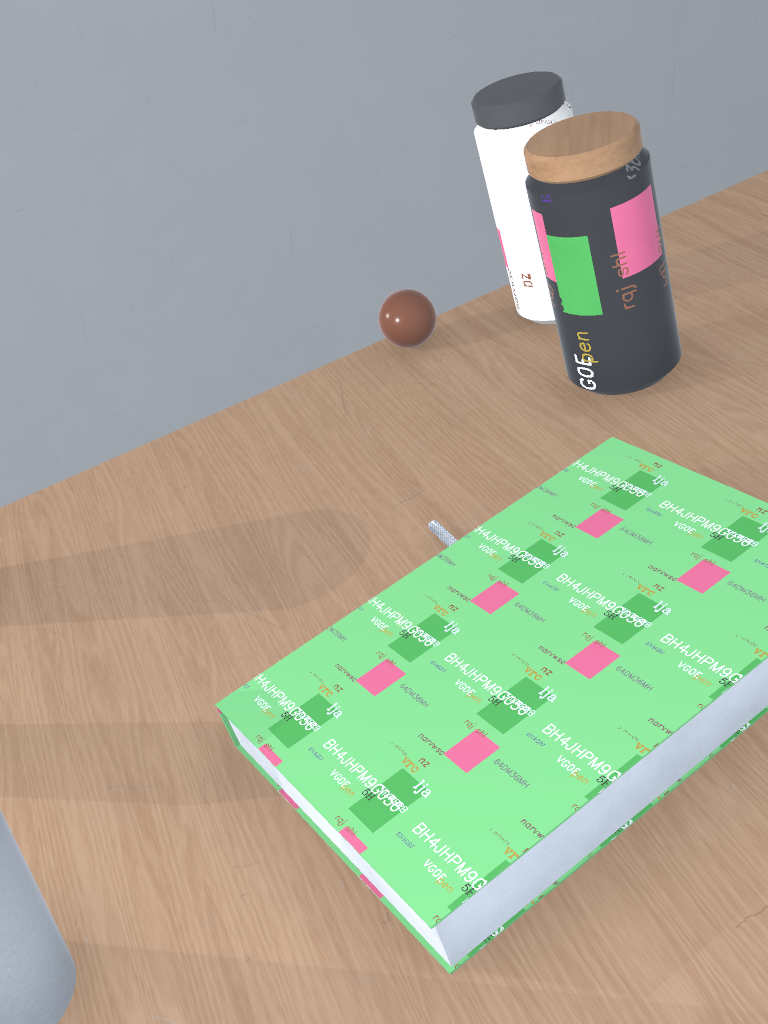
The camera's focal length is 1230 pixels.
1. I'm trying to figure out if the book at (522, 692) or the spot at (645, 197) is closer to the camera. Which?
book at (522, 692)
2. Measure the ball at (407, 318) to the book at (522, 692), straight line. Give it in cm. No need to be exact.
37
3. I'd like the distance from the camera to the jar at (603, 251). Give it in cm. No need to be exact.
66
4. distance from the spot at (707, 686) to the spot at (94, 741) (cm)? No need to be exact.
30
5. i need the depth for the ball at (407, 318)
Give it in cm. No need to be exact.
82
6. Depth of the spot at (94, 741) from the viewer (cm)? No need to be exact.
60
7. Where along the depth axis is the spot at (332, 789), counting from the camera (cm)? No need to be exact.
49
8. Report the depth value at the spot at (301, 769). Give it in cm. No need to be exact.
51
